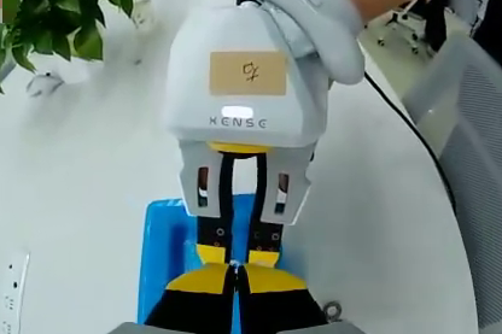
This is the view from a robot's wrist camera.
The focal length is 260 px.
The picture puts the tan label at a depth of 85mm.
Measured end to end, the tan label is approximately 26mm.
The range from the camera to the leafy potted plant is 334mm.
